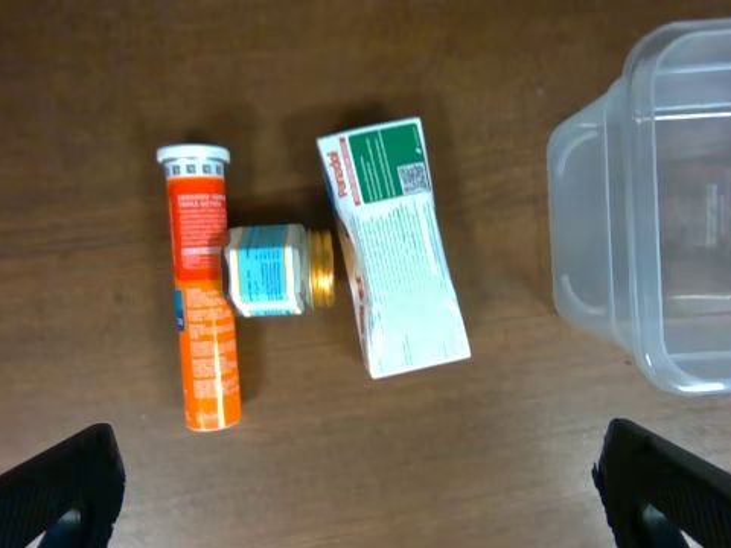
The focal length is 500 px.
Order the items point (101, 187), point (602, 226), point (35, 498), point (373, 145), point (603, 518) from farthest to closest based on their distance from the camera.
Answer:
point (603, 518), point (101, 187), point (373, 145), point (602, 226), point (35, 498)

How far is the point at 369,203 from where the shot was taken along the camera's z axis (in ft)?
0.772

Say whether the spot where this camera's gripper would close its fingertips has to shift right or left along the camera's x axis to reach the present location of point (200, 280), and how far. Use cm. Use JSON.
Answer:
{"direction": "left", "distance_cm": 7.7}

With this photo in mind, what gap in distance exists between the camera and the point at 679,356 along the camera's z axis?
187mm

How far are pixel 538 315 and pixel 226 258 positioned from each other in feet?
0.559

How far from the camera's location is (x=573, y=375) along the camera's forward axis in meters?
0.278

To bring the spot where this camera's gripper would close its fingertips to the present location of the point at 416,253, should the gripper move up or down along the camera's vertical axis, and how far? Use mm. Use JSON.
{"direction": "up", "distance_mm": 44}

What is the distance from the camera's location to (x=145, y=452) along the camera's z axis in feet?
0.873

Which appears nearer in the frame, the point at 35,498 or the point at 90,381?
the point at 35,498

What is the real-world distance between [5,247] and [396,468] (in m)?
0.240

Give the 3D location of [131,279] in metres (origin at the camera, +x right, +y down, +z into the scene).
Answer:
(-0.124, 0.003, 0.261)

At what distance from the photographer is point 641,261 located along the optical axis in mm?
174

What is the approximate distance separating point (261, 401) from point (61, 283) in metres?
0.122

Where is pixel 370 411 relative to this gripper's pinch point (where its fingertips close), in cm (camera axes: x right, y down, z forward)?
(0.4, 4.2, 17.7)

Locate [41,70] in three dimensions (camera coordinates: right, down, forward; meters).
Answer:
(-0.168, -0.106, 0.254)

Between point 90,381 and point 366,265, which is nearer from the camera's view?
point 366,265

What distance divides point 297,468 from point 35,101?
23.9cm

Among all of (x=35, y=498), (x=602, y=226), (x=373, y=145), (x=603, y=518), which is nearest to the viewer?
(x=35, y=498)

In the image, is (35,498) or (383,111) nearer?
(35,498)

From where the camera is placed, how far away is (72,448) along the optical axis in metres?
0.081

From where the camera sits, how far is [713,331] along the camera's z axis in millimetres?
282

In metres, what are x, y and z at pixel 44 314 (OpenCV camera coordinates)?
(-0.169, 0.021, 0.260)

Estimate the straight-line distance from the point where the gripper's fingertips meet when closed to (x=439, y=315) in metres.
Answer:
0.151

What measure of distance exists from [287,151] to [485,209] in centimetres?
11.1

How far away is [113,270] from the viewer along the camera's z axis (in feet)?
0.855

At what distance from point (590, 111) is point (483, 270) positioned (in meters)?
0.094

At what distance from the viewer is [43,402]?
26.1 centimetres
